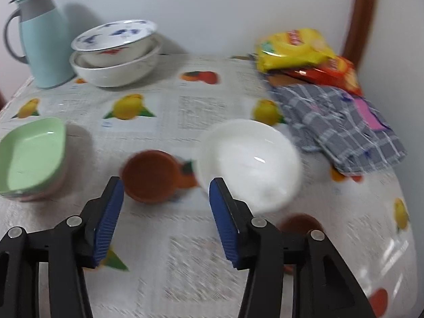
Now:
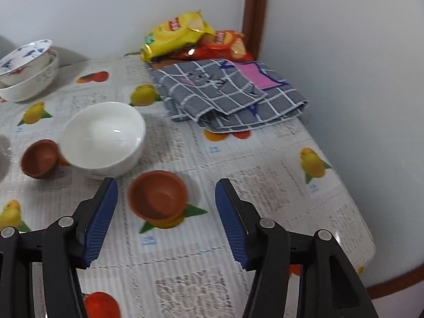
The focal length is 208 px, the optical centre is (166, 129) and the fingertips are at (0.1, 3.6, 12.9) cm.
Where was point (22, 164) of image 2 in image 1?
[121, 177]
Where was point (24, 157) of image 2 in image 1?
[126, 169]
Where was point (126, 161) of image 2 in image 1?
[285, 202]
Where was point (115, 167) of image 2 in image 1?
[274, 207]
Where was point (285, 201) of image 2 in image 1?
[381, 251]
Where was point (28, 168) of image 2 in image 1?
[130, 186]
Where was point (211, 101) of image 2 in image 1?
[344, 140]
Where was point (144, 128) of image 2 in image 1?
[297, 163]
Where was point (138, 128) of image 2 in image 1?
[290, 162]
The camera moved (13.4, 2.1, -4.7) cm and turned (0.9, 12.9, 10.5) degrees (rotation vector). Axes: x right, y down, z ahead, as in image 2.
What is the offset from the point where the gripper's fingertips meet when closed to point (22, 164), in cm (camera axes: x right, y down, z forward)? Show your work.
Match in image 1: (121, 177)
Lens distortion: too large to triangulate
Depth by eye ≈ 26.3 cm
Right of the camera ≈ -22.5 cm
Down from the camera ≈ 5.4 cm
From the fingertips = (right, down, depth) - fingertips = (-22.5, 5.4, 26.3) - (0.1, 3.6, 12.9) = (-22.6, 1.8, 13.4) cm
Between the fingers? no
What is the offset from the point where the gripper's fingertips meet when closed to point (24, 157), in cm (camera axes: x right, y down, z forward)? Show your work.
Match in image 1: (126, 169)
Lens distortion: too large to triangulate
Depth by eye ≈ 27.4 cm
Right of the camera ≈ -22.7 cm
Down from the camera ≈ 4.5 cm
From the fingertips = (right, down, depth) - fingertips = (-22.7, 4.5, 27.4) - (0.1, 3.6, 12.9) = (-22.8, 0.9, 14.5) cm
Between the fingers? no
